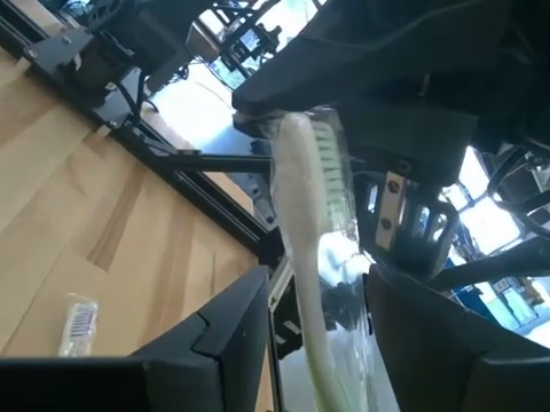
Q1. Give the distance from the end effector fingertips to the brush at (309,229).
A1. 2.2 cm

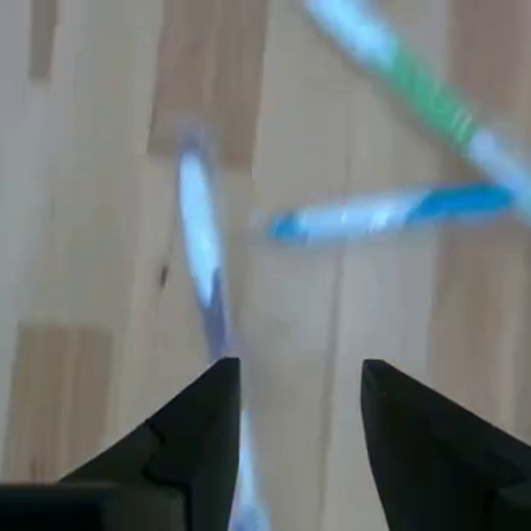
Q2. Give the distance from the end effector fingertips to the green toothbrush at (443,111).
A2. 18.7 cm

